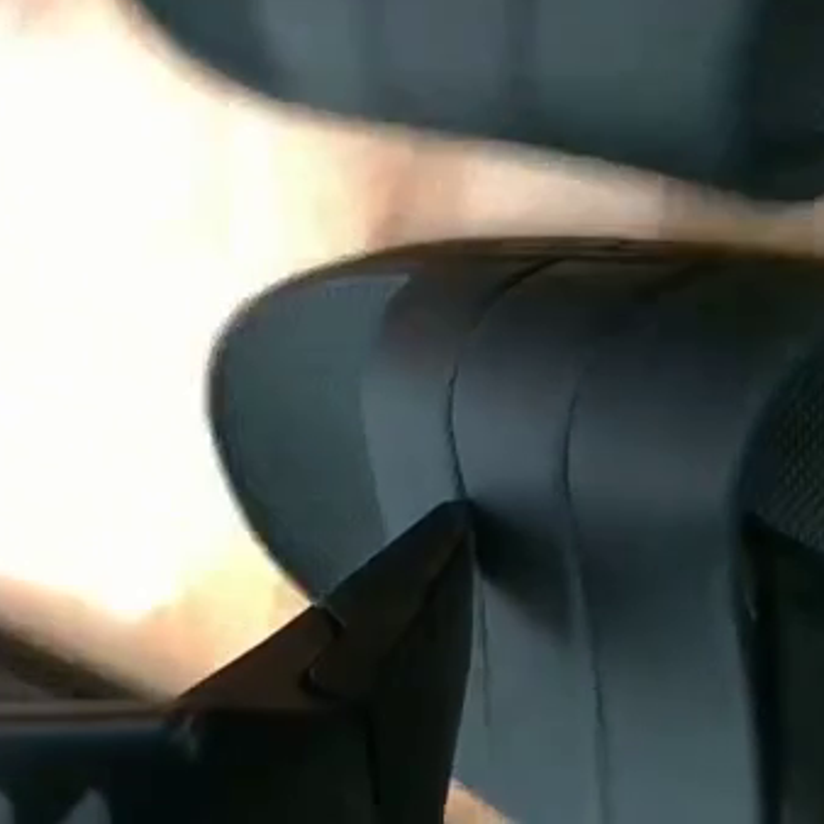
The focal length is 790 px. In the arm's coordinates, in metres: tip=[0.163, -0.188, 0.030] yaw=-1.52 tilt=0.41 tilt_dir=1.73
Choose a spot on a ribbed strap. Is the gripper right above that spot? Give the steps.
Ribbed strap: at (649, 483)
Spot straight below the gripper: (581, 530)
Gap right in the picture ~ 0.011 m
Gap up in the picture ~ 0.011 m
Picture right, in the arm's axes = (cos(yaw), sin(yaw)) = (cos(-1.52), sin(-1.52)) = (0.051, -0.999)
Picture up, in the arm's axes = (-sin(yaw), cos(yaw)) = (0.999, 0.051)
Move = gap right * picture right + gap up * picture up = 0.011 * (0.051, -0.999) + 0.011 * (0.999, 0.051) = (0.012, -0.010) m
Target = tip + move = (0.163, -0.188) + (0.012, -0.010) = (0.175, -0.198) m
Length of the move = sqrt(0.012**2 + (-0.010)**2) = 0.016 m
Lined up (within 0.02 m)? 0.016 < 0.02, so yes
